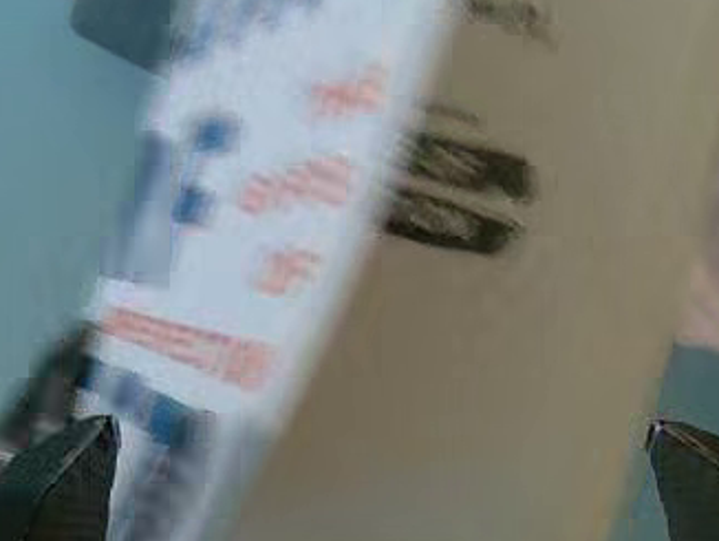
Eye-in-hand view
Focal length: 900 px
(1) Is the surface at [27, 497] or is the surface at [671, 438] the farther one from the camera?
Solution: The surface at [671, 438].
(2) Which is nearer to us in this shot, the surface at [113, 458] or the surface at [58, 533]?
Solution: The surface at [58, 533].
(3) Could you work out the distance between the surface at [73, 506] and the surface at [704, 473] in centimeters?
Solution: 6.7 cm.
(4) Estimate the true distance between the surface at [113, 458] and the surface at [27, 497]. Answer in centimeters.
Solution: 2.9 cm.
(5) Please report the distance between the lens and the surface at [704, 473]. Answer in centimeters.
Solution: 9.9 cm.
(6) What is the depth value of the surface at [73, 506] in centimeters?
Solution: 9.0 cm.
